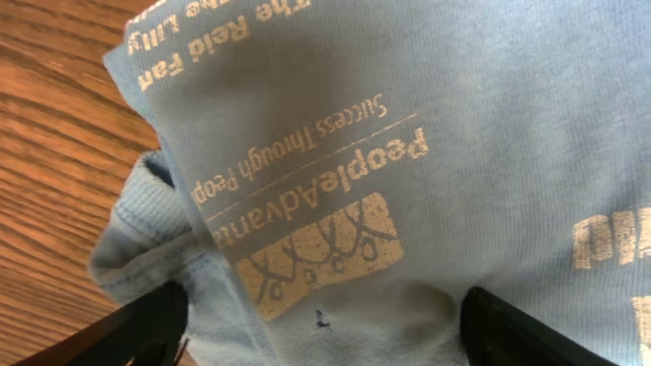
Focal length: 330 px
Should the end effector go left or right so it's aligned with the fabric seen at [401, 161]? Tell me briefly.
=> From what I can see, right.
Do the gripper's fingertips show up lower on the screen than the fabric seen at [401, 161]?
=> Yes.
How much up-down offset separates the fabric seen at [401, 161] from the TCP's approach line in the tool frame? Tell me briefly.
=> Target offset 37 millimetres up.
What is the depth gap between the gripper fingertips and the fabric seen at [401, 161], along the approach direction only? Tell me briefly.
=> Approximately 17 millimetres.
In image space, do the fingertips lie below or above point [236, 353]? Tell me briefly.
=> In the picture, the fingertips are above point [236, 353].
